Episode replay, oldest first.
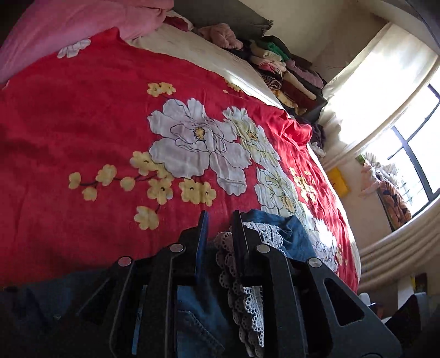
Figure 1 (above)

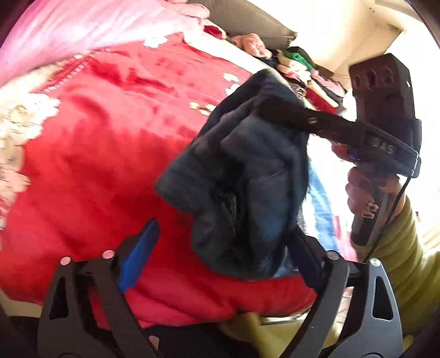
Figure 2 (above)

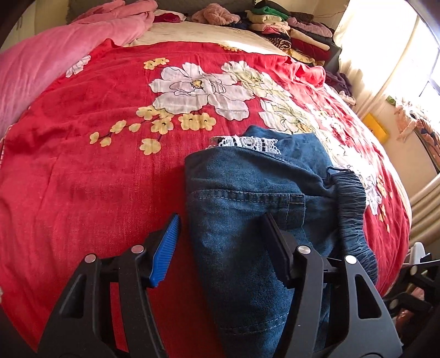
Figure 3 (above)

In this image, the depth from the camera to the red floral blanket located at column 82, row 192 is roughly 12.0 cm.
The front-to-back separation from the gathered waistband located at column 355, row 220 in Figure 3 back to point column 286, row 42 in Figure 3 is 102.8 cm.
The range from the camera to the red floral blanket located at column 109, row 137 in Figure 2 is 14.5 cm.
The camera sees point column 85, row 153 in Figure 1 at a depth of 12.7 cm.
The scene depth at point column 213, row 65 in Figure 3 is 29.8 cm.
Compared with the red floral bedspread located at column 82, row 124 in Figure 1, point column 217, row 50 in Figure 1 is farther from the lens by 85.9 cm.
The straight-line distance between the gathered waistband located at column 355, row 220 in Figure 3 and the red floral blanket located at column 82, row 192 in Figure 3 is 24.2 cm.
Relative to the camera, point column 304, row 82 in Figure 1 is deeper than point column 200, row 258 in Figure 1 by 141.7 cm.
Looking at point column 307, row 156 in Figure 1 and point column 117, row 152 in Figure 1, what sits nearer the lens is point column 117, row 152 in Figure 1.
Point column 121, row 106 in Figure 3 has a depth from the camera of 18.6 cm.
